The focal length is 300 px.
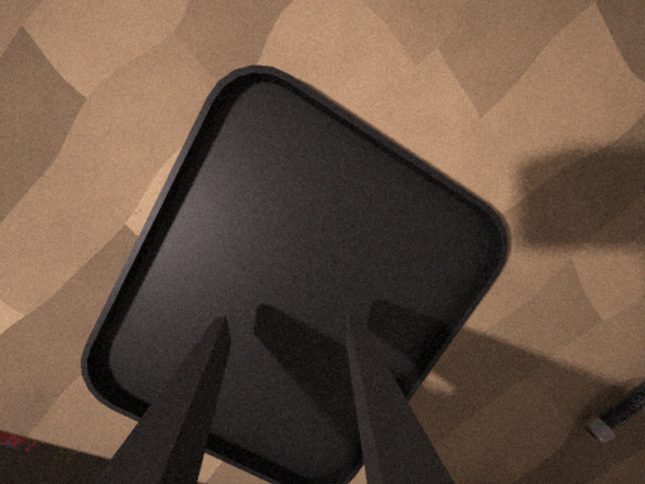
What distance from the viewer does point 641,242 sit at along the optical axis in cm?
15.4

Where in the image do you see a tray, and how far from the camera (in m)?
(288, 273), 0.139 m

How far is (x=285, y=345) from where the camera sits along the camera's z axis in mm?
143

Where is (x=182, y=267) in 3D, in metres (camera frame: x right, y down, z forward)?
(-0.064, 0.013, 0.135)

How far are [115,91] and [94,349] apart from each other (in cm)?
11.3

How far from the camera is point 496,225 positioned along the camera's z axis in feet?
0.44

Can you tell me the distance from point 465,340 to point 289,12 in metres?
0.17

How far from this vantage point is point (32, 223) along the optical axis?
130 millimetres

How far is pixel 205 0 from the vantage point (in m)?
0.13

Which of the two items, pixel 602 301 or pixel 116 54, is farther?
pixel 602 301

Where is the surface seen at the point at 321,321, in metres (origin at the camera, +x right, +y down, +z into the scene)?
(-0.001, 0.039, 0.143)

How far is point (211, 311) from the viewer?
13.8 cm

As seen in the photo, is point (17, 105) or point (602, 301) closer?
point (17, 105)

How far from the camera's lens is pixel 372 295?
144 mm

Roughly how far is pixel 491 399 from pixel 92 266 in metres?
0.21

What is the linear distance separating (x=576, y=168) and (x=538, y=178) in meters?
0.02

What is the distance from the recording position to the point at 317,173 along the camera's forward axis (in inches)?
5.32

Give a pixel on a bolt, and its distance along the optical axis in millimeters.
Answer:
[636,402], 156 millimeters
